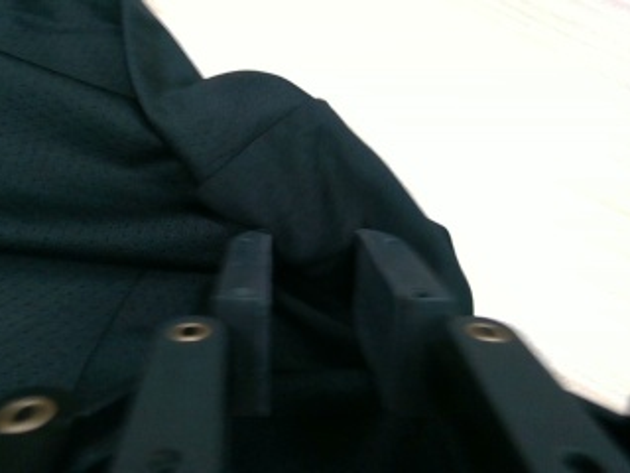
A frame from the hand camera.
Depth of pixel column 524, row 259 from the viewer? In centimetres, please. ~14.8 centimetres
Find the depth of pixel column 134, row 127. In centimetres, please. ~11.5 centimetres
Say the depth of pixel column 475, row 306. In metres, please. ~0.126 metres
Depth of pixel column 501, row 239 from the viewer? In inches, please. ~5.9 inches
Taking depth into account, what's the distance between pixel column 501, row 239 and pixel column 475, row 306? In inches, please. ~1.3 inches
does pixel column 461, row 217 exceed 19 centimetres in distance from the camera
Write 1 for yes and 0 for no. 0
